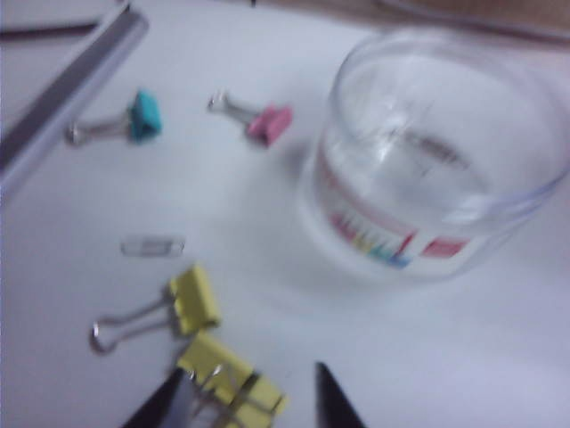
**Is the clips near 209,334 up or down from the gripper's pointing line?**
down

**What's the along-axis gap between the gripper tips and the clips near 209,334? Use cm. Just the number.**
5.8

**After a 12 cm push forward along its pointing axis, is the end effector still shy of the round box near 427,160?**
yes

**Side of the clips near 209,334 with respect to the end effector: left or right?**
left

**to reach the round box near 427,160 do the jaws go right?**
yes

